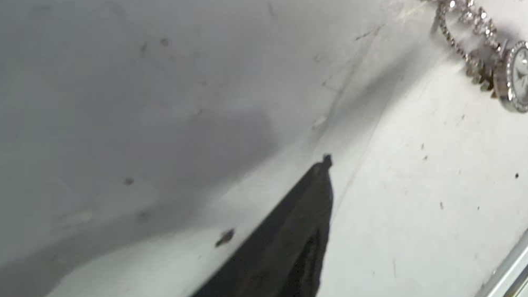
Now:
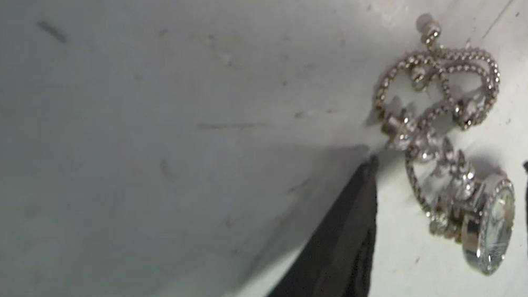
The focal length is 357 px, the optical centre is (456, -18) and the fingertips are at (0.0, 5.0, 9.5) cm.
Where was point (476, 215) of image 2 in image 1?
[504, 69]
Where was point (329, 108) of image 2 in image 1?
out of view
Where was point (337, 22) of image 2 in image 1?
out of view
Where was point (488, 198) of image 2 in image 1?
[511, 53]
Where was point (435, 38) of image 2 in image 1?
out of view
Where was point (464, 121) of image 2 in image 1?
out of view
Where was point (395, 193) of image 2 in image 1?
[436, 50]
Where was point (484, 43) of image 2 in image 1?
out of view
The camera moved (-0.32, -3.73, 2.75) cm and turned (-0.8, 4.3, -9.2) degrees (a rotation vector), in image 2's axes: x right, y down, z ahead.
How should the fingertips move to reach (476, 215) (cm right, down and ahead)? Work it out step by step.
Same point in image 1: (504, 69)
Lens distortion: small
With the camera's turn undone = (504, 69) rotated by (0.8, -4.3, 9.2) degrees = (463, 68)
Disparity in y = 68 - 215 = -147 px
Pixels from centre = 68 - (-18) = 86 px
Depth = (focal length * move down - pixels from centre * move ahead) / disparity = (357 * (-3.73) - 86 * 2.75) / (-147) = (-1331.61 - 236.5) / (-147) = -1568.11 / (-147) = 10.7 cm
Right of the camera ≈ 0.6 cm
Down from the camera ≈ 6.6 cm
From the fingertips = (right, down, depth) - fingertips = (0.6, 6.6, 10.7) - (0.0, 5.0, 9.5) = (0.6, 1.6, 1.2) cm
Between the fingers? no
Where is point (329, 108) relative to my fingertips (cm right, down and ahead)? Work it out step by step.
Same point in image 1: out of view, so can't triangulate
Depth by eye ≈ 8.6 cm
Right of the camera ≈ -3.0 cm
Down from the camera ≈ 2.8 cm
From the fingertips = (right, down, depth) - fingertips = (-3.0, 2.8, 8.6) - (0.0, 5.0, 9.5) = (-3.0, -2.2, -0.9) cm
Between the fingers? no
